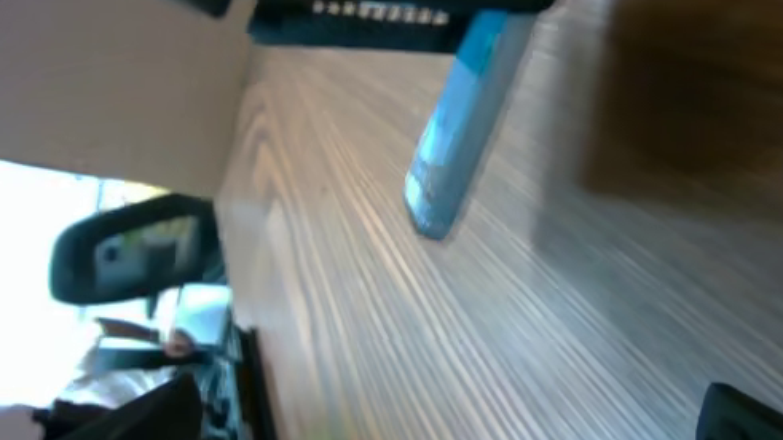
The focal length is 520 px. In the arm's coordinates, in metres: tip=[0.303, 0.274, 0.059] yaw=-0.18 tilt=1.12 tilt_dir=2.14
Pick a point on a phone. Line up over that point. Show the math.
Phone: at (456, 123)
Going straight down, the gripper lands at: (674, 396)
Offset right in the image: about -0.004 m
Offset up in the image: about 0.060 m
Image right, in the arm's axes = (cos(yaw), sin(yaw)) = (cos(-0.18), sin(-0.18)) = (0.984, -0.179)
Image up, in the arm's axes = (-sin(yaw), cos(yaw)) = (0.179, 0.984)
Move = offset right * image right + offset up * image up = -0.004 * (0.984, -0.179) + 0.060 * (0.179, 0.984) = (0.007, 0.060) m
Target = tip + move = (0.303, 0.274) + (0.007, 0.060) = (0.310, 0.334) m
Distance to move = sqrt(0.007^2 + 0.060^2) = 0.060 m
Lined up to begin with (within 0.02 m)? 0.060 >= 0.02, so no
